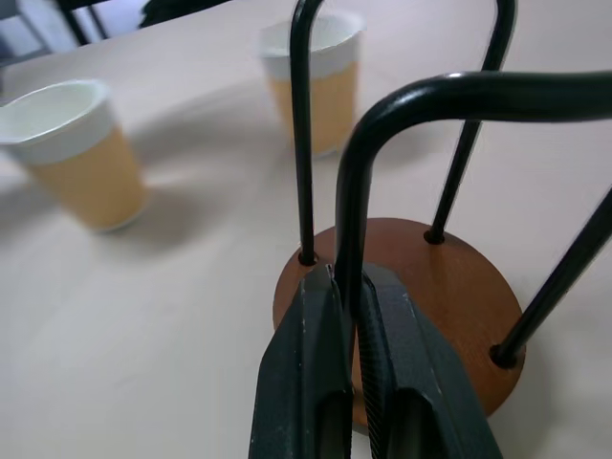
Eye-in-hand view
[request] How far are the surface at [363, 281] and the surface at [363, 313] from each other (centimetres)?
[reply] 0.8 cm
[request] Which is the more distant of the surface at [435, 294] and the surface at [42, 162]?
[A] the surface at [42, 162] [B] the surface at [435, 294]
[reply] A
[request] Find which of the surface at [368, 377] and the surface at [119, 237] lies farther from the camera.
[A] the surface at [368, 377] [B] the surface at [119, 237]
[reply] B
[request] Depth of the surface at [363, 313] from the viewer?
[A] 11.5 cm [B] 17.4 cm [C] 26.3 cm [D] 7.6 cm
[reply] D
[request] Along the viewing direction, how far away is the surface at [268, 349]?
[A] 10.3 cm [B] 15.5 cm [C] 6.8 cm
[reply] C
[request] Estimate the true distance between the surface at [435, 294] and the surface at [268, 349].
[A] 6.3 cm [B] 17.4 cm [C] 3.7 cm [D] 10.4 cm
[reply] D
